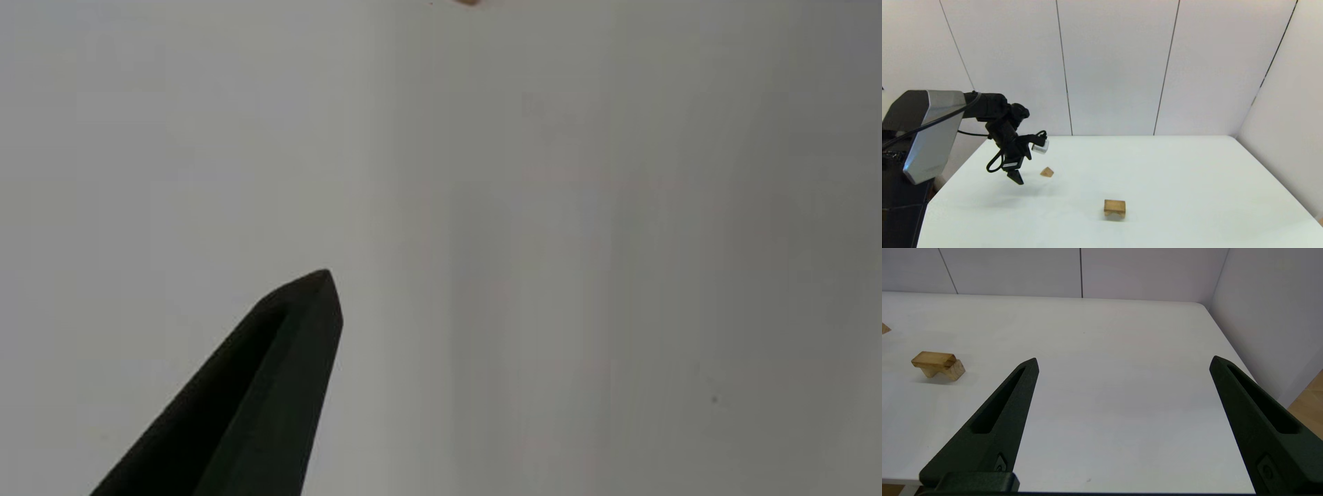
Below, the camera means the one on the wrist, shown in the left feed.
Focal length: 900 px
Input: How much distance separates the camera from the point at <643, 441>? Tell me briefly.
Output: The point at <643, 441> has a depth from the camera of 219 mm.
Input: How much distance separates the camera from the point at <730, 158>? Tell me briefly.
Output: The point at <730, 158> has a depth from the camera of 179 mm.
Input: How much distance separates the camera from the point at <744, 255>? Tell me briefly.
Output: The point at <744, 255> has a depth from the camera of 188 mm.
Input: How much distance separates the camera from the point at <851, 235>? Tell me briefly.
Output: The point at <851, 235> has a depth from the camera of 179 mm.
Input: How much distance separates the camera from the point at <589, 404>? Tell me briefly.
Output: The point at <589, 404> has a depth from the camera of 218 mm.
Input: How much distance separates the camera from the point at <9, 322>? Tell me briefly.
Output: The point at <9, 322> has a depth from the camera of 254 mm.
Input: Depth estimate for the point at <414, 412>, please. Tell me briefly.
Output: The distance between the lens and the point at <414, 412> is 233 mm.
Input: What's the as-the-crow-flies distance from the point at <730, 158> to the point at <851, 235>? Tell me briefly.
Output: The distance of the point at <730, 158> from the point at <851, 235> is about 32 mm.
